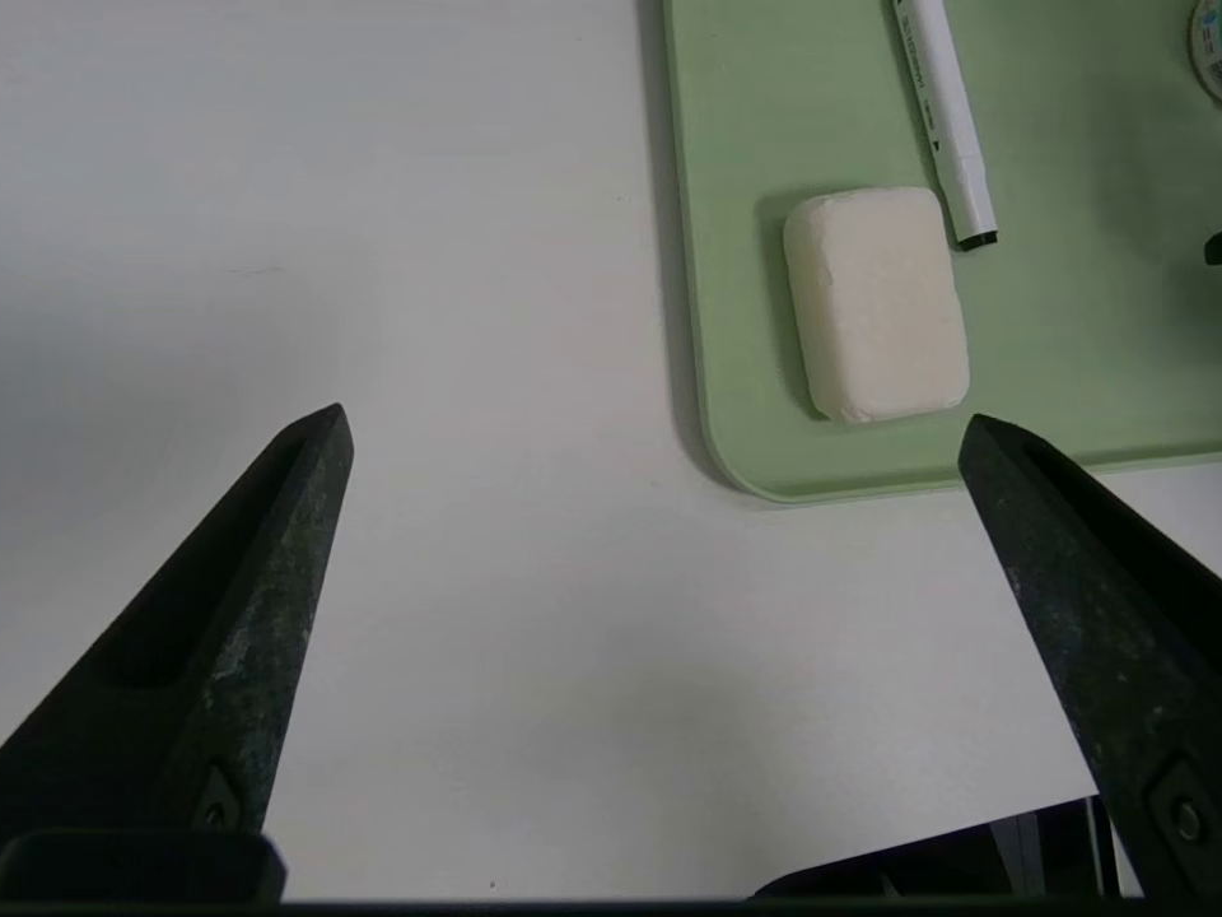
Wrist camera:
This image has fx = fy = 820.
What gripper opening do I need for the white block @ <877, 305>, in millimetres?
~63 mm

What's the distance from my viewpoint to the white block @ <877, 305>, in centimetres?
~30.0 cm

